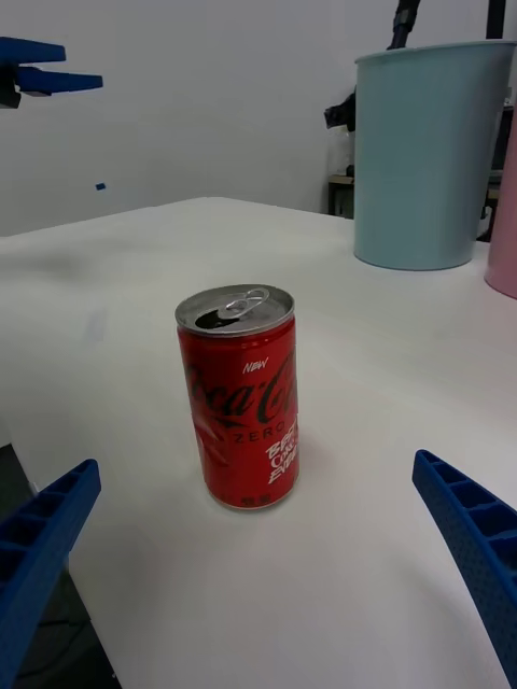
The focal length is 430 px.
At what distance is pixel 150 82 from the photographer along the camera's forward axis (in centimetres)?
133.2

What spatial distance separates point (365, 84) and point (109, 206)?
1134 millimetres

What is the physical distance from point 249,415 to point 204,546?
2.77 inches

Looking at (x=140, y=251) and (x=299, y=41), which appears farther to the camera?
(x=299, y=41)

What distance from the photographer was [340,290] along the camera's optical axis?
0.459 metres

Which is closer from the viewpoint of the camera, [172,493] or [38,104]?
[172,493]

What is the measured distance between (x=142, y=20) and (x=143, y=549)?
5.051 ft

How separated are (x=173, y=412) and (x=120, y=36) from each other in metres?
1.394

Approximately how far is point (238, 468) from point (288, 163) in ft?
5.958

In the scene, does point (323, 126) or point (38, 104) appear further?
point (323, 126)

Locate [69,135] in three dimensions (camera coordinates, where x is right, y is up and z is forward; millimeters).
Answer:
(-548, 632, 1241)

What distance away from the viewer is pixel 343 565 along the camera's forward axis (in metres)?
0.184

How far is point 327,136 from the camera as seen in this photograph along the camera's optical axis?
1.885 metres

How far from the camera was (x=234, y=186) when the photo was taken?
1668 millimetres

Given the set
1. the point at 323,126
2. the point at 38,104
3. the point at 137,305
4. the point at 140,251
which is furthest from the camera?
the point at 323,126

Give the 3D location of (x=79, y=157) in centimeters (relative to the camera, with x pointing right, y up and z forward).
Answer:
(-53.5, 58.2, 128.0)

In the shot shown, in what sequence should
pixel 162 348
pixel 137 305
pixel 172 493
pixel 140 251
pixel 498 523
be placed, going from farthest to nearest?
1. pixel 140 251
2. pixel 137 305
3. pixel 162 348
4. pixel 172 493
5. pixel 498 523

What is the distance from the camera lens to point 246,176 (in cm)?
168.6

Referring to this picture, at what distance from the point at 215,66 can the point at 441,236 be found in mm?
1340

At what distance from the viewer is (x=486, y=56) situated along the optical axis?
38.7 centimetres

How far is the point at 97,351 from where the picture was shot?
0.375m

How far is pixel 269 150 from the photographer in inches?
67.49

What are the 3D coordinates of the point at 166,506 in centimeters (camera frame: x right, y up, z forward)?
(-4.6, -8.3, 21.9)
